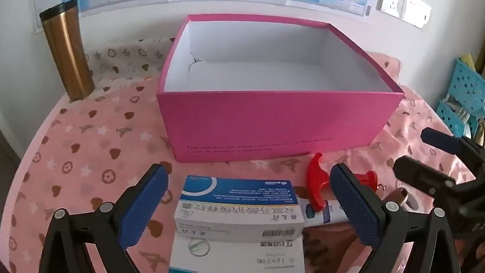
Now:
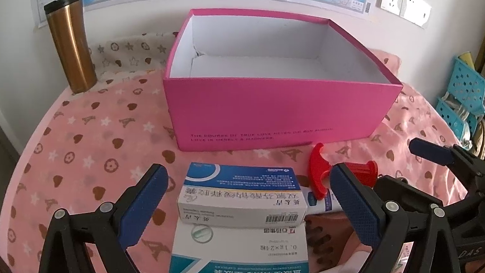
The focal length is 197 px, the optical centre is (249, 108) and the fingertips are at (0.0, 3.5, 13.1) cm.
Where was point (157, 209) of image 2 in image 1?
[155, 220]
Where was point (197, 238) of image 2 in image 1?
[194, 252]
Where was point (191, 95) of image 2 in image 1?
[187, 107]
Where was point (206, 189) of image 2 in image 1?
[202, 203]
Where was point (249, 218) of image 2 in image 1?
[246, 233]
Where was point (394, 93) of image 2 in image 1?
[396, 101]
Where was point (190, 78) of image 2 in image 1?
[185, 92]
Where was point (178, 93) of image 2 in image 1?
[173, 107]
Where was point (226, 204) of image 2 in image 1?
[223, 219]
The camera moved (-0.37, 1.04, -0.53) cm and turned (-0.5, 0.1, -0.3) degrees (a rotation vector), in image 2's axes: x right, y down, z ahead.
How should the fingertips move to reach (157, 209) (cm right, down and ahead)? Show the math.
In image 1: (155, 220)
Lens distortion: too large to triangulate
Depth by eye ~ 16.7 cm
Right of the camera ~ -9.4 cm
Down from the camera ~ 10.3 cm
Offset = (right, down, depth) - fingertips = (-9.4, 10.3, 16.7) - (0.0, 3.5, 13.1) = (-9.4, 6.8, 3.6) cm
Between the fingers? no
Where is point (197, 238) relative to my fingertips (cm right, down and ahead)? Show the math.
In image 1: (194, 252)
Lens distortion: too large to triangulate
Depth by eye ~ 13.7 cm
Right of the camera ~ -4.4 cm
Down from the camera ~ 11.1 cm
Offset = (right, down, depth) - fingertips = (-4.4, 11.1, 13.7) - (0.0, 3.5, 13.1) = (-4.4, 7.6, 0.6) cm
Between the fingers? no
